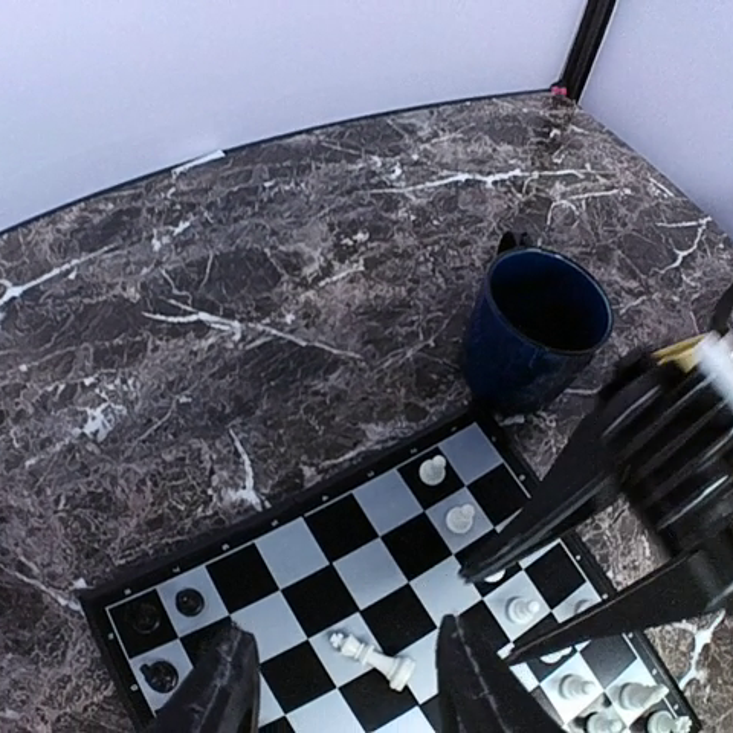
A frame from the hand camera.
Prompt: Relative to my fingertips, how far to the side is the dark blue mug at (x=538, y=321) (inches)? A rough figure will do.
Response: 6 to the right

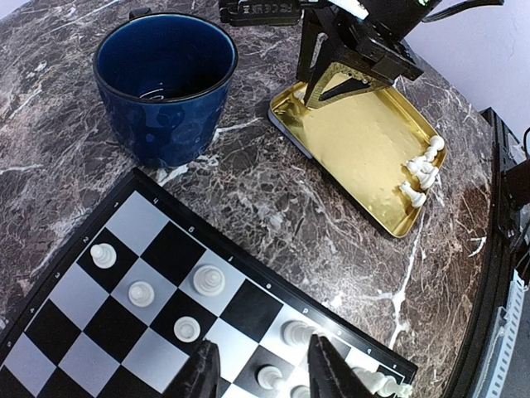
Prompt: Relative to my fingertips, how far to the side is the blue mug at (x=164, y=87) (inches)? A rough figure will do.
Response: 3 to the left

